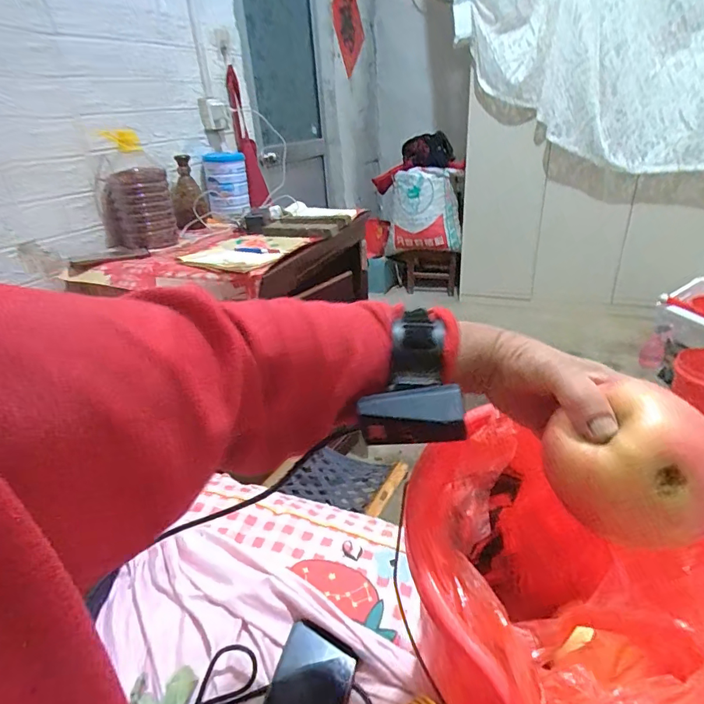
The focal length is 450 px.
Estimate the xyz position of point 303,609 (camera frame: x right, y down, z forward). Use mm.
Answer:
(-53, 283, 494)

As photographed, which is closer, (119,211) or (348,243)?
(119,211)

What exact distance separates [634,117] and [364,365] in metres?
2.416

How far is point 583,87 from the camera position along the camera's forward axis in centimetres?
205.0

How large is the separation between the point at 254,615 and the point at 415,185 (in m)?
2.267

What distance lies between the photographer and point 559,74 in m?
2.045

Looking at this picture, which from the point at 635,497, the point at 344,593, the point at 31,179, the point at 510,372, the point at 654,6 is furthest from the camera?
the point at 654,6

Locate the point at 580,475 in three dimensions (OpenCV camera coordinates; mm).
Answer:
(134, 73, 265)

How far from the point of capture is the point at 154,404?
0.204 meters

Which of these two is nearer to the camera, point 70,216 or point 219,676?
point 219,676

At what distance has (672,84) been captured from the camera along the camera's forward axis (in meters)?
1.973

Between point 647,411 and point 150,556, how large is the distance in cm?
57.0

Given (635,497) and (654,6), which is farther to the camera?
(654,6)

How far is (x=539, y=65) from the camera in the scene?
80.07 inches

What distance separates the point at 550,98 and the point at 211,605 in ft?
7.904

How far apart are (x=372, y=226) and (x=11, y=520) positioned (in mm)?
2681

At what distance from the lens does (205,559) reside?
1.805ft

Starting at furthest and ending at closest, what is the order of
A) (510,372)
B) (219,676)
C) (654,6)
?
(654,6) > (219,676) > (510,372)

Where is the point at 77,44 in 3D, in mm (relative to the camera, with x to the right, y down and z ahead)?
(-815, -915, 1336)

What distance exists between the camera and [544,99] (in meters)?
2.100

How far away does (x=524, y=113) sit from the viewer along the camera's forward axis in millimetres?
2124

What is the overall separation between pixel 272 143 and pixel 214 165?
0.420 meters

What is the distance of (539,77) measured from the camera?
81.05 inches
